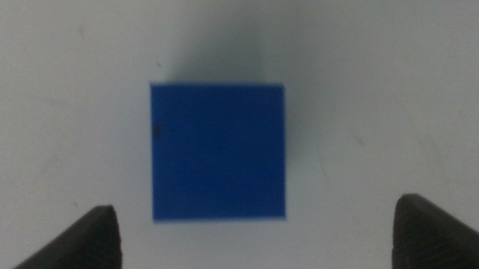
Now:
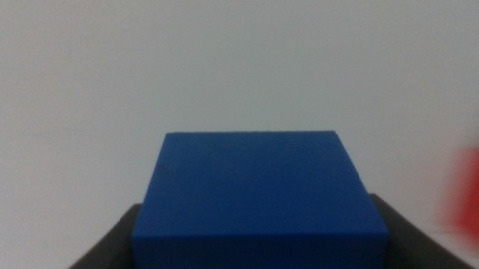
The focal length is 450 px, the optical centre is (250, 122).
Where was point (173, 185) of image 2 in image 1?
on the gripper
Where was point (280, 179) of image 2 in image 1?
moved
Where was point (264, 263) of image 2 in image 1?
moved
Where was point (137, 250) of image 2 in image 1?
on the gripper
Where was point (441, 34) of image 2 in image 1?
out of view
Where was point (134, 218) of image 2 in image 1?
on the gripper
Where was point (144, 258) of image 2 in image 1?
on the gripper
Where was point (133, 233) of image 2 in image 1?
on the gripper
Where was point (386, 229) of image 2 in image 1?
on the gripper
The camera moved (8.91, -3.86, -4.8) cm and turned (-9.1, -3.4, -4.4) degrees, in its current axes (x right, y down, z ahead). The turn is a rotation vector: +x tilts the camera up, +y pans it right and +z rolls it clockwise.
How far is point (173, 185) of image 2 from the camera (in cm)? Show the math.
Same point in image 1: it moves with the camera, so can't triangulate
Estimated depth ≈ 11.8 cm
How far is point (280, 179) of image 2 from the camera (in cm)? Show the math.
Same point in image 1: it moved, so can't triangulate
Estimated depth ≈ 12.4 cm
